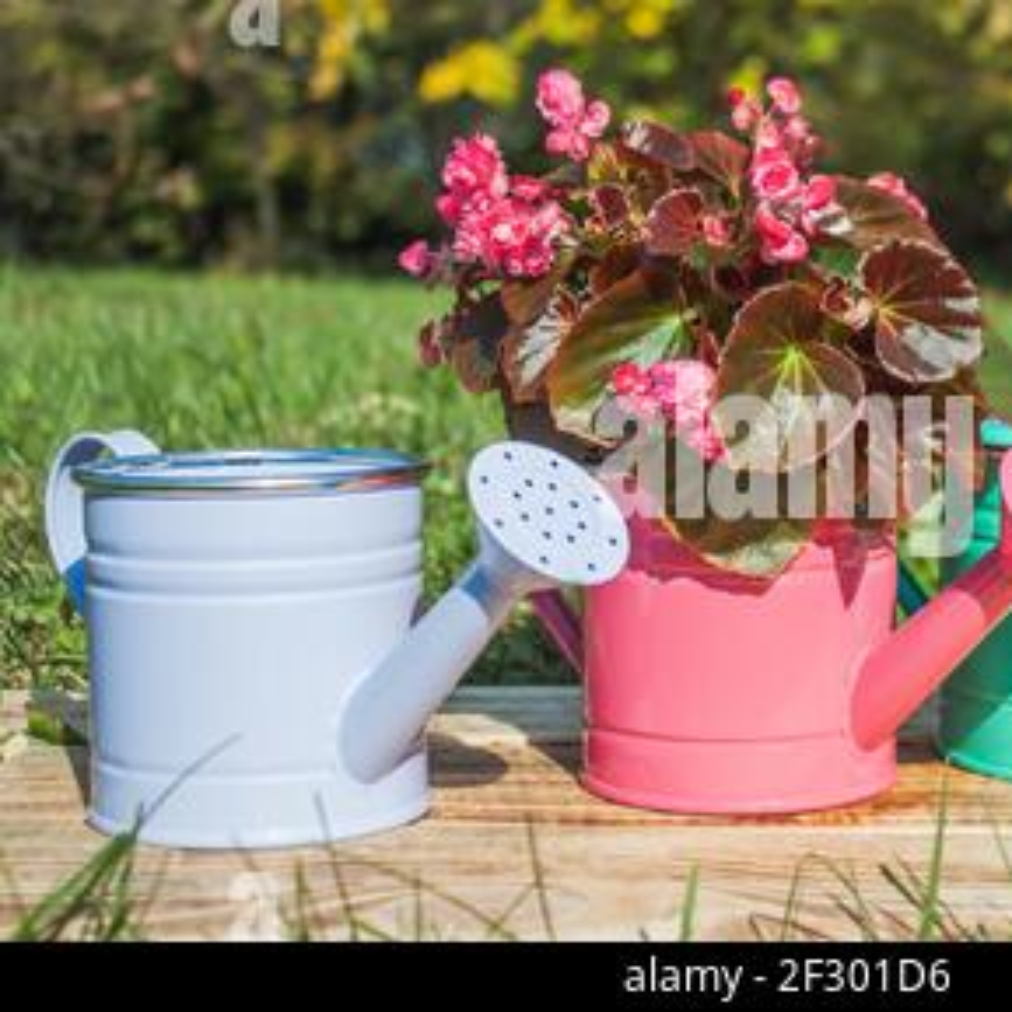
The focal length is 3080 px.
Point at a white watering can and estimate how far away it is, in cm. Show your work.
Location: (292, 628)
Edges: (96, 691), (621, 516)
Apparent size = √((621 - 96)² + (691 - 516)²) = 553 px
Real size ≈ 21.0 cm
Depth = focal length · real size / apparent size = 3080 · 21.0 / 553 = 117.0 cm
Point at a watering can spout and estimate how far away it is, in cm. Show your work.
Location: (506, 569)
Edges: (348, 768), (586, 474)
Apparent size = √((586 - 348)² + (768 - 474)²) = 378 px
Real size ≈ 14.2 cm
Depth = focal length · real size / apparent size = 3080 · 14.2 / 378 = 115.7 cm
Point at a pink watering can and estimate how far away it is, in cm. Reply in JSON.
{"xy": [803, 649], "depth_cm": 122.1}
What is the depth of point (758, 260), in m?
1.203
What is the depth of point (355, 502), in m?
1.167
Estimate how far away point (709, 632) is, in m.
1.211
